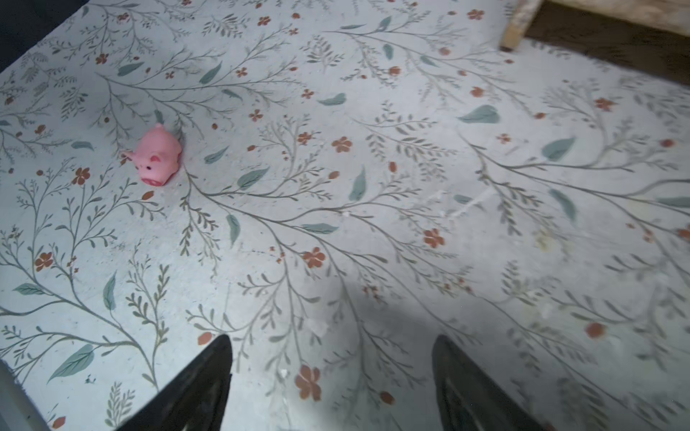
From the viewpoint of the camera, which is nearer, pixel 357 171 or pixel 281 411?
pixel 281 411

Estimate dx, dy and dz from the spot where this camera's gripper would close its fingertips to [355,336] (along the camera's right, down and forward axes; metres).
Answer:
(0.016, 0.028, 0.065)

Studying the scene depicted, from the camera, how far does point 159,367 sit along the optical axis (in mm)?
167

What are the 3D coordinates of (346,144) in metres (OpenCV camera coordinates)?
(0.013, -0.053, 0.214)

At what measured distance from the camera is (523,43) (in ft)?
0.758

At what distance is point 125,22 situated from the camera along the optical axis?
325mm

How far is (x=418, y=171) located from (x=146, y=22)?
0.392 meters

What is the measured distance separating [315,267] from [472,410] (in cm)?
12.3

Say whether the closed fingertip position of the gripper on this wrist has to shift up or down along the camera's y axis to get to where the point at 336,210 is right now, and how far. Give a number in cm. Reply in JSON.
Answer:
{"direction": "up", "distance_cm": 5.0}

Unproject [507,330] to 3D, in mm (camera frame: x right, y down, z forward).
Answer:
(109, 71, 151)

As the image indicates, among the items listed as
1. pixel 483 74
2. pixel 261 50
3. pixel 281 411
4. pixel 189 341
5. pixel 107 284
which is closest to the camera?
pixel 281 411

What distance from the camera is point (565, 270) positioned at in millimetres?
159

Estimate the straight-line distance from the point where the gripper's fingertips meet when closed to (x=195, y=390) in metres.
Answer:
0.045

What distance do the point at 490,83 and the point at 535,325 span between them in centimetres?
18.8

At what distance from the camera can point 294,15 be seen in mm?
288

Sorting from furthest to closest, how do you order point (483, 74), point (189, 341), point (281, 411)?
point (483, 74)
point (189, 341)
point (281, 411)

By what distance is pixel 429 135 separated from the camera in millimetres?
208

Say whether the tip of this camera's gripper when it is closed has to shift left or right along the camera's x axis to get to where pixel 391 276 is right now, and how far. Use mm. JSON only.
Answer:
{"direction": "right", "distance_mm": 42}

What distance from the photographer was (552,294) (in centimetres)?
15.5

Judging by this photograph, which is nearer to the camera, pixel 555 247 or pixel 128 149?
pixel 555 247

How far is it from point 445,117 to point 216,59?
254 mm

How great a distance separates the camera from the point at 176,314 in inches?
7.02

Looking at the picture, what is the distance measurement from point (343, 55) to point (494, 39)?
149mm

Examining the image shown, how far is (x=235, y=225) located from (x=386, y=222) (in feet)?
0.398

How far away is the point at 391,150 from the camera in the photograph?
20.7 centimetres

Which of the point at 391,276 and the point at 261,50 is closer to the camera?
the point at 391,276

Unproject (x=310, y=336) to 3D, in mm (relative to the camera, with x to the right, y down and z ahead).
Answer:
(-15, 80, 163)
